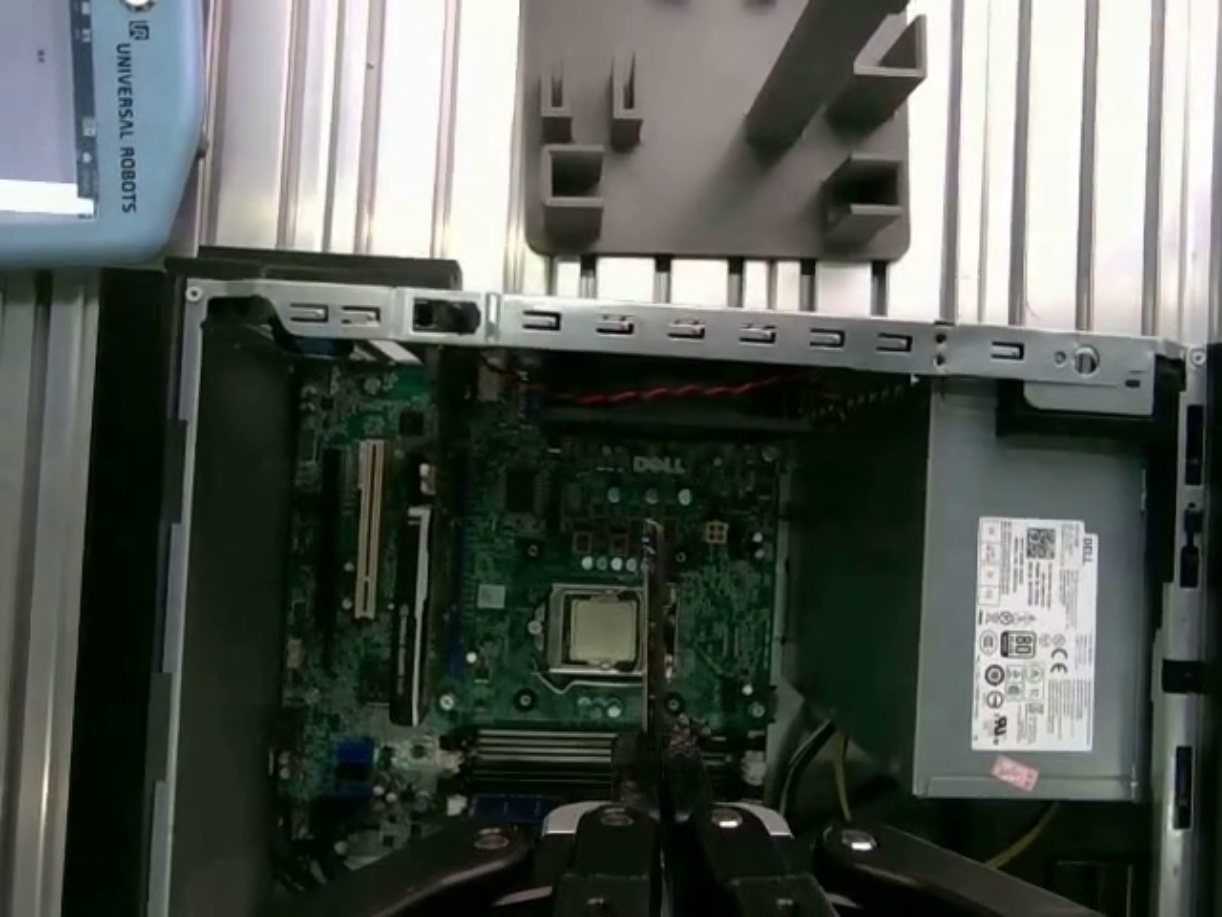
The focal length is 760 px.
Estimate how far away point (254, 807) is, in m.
0.324
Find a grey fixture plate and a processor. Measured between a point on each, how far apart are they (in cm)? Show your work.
Grey fixture plate: at (726, 115), depth ≈ 40.1 cm
Processor: at (594, 633), depth ≈ 37.7 cm
Difference in the image plane ≈ 27.9 cm
Depth difference = 40.1 - 37.7 = 2.4 cm
Distance = sqrt(difference in the image plane^2 + depth difference^2) = sqrt(27.9^2 + 2.4^2) = 28.0 cm
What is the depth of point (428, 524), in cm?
31.0
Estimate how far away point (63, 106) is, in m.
0.353
